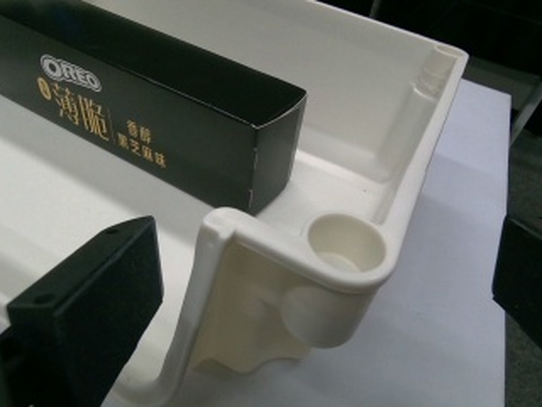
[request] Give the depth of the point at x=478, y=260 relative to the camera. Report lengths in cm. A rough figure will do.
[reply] 19 centimetres.
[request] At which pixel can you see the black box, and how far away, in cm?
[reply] x=141, y=109, 17 centimetres
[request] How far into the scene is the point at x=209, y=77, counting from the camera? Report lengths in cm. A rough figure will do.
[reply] 17 centimetres.
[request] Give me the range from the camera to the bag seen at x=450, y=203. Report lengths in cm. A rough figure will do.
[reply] Not in frame.
